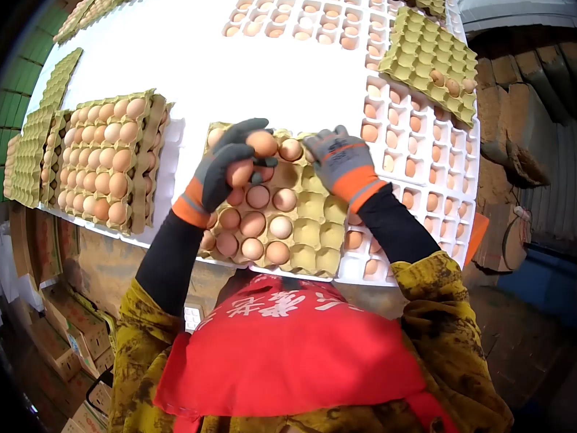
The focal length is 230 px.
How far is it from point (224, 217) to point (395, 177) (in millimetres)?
365

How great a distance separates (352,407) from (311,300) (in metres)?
0.16

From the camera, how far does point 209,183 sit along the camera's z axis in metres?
0.28

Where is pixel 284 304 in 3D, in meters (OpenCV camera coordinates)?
(-0.007, 0.111, 0.268)

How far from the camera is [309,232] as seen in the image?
17.47 inches

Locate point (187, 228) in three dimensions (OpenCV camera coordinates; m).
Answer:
(-0.147, 0.016, 0.303)

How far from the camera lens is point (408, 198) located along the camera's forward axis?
1.554 ft

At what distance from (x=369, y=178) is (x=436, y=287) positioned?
0.592 ft

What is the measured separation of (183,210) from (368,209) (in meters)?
0.25

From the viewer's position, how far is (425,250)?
0.27 metres

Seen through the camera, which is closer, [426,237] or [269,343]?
[269,343]

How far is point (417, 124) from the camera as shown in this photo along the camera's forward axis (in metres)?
0.46

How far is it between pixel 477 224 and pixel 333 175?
1765mm

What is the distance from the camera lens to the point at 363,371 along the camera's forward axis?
158mm

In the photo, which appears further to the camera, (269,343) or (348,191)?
(348,191)

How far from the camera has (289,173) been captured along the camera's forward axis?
1.402 ft

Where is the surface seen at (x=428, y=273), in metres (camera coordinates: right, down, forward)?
(0.183, 0.075, 0.248)

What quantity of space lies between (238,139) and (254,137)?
0.97 inches

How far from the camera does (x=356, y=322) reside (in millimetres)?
225

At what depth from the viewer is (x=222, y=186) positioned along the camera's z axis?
29.8cm
